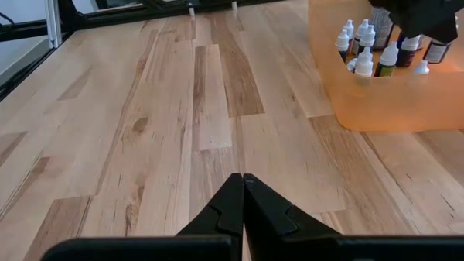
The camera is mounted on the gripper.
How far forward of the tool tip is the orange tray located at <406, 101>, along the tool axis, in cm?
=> 13.3 cm
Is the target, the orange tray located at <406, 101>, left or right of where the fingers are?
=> Right
